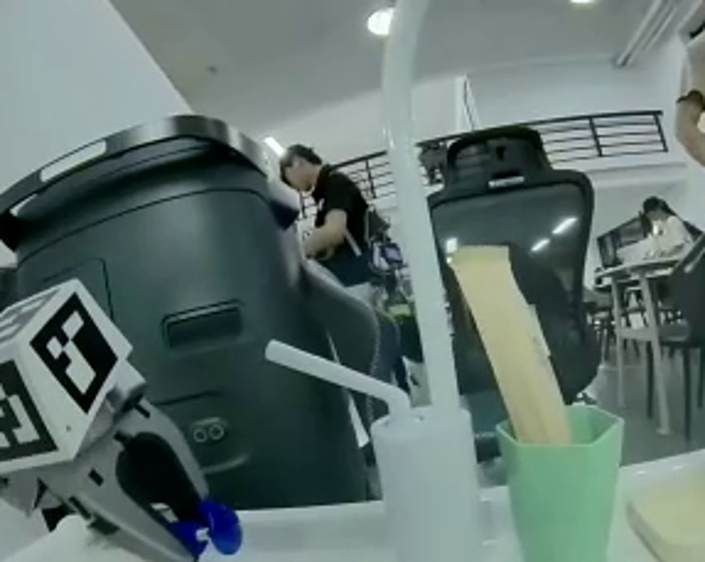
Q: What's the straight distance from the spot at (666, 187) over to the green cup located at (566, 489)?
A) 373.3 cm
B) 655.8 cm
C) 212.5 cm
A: B
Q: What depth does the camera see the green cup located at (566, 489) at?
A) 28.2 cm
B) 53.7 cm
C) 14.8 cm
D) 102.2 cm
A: C
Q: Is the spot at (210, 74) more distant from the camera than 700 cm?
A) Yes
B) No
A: B
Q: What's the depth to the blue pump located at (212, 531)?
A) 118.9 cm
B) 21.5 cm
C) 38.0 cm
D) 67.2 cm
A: B
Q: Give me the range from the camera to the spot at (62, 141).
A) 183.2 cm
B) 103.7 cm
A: A
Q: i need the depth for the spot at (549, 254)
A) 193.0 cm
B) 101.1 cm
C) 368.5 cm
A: B
